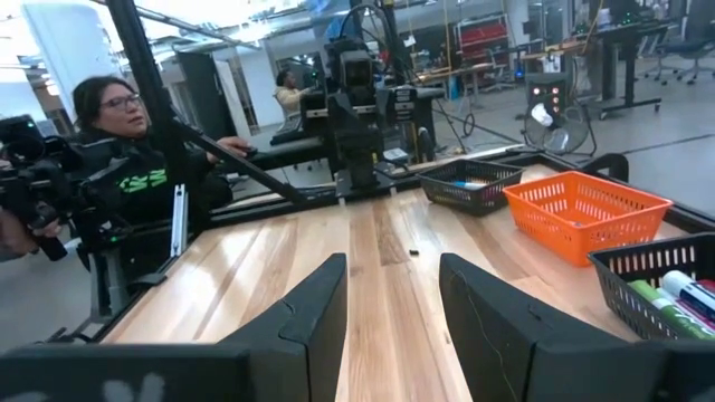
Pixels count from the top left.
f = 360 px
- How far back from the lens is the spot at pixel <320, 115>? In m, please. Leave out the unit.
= 0.571
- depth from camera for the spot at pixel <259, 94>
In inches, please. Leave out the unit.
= 169.8
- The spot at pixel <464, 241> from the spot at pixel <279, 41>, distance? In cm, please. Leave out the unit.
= 426.6
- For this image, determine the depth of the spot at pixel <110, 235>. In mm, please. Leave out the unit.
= 782
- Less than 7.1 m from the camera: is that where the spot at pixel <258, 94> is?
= Yes
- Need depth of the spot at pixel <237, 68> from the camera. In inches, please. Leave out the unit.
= 166.3
